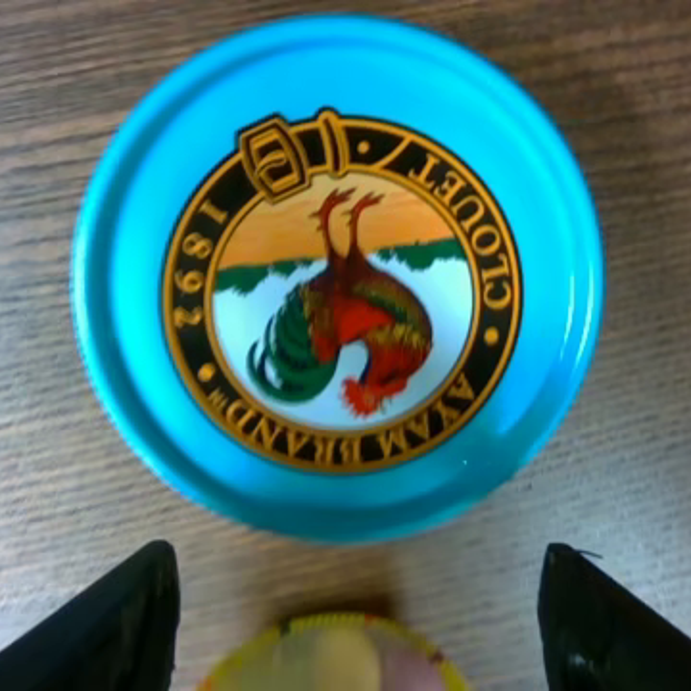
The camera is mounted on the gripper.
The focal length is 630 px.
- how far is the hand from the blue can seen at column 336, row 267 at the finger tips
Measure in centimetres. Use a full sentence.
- Measured from the fingertips, the blue can seen at column 336, row 267 is 4.6 centimetres away.
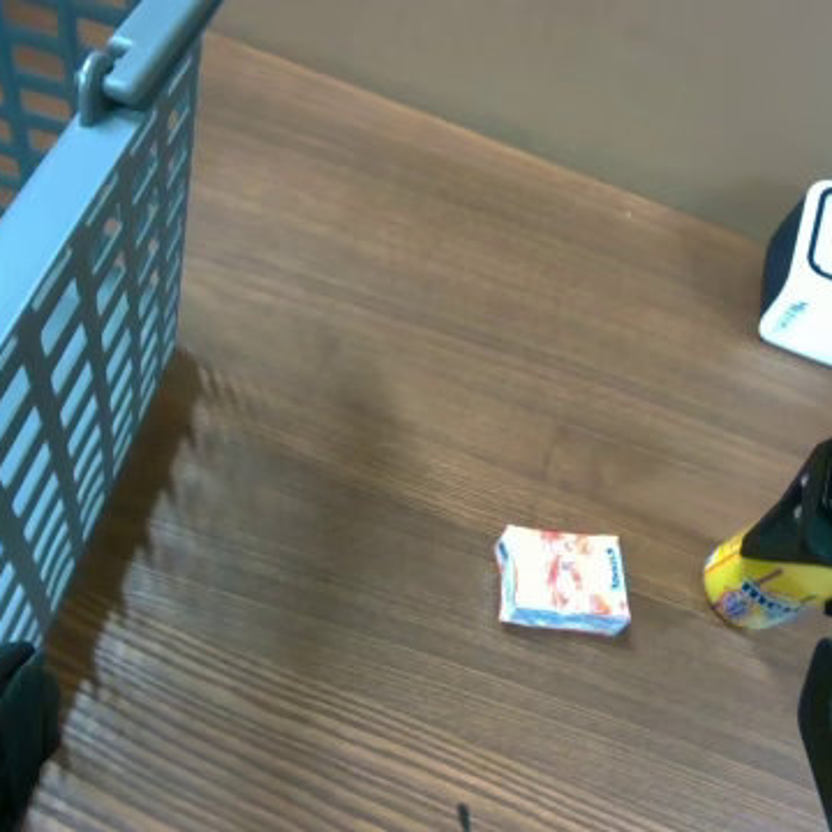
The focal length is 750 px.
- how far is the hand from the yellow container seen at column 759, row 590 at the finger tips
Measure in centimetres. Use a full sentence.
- Measured from the fingertips, the yellow container seen at column 759, row 590 is 38.0 centimetres away.
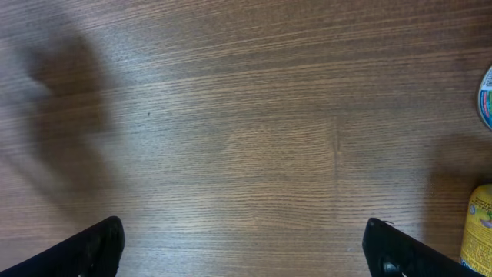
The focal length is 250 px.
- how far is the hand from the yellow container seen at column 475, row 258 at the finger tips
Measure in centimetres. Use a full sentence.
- Measured from the fingertips, the yellow container seen at column 475, row 258 is 19.7 centimetres away.
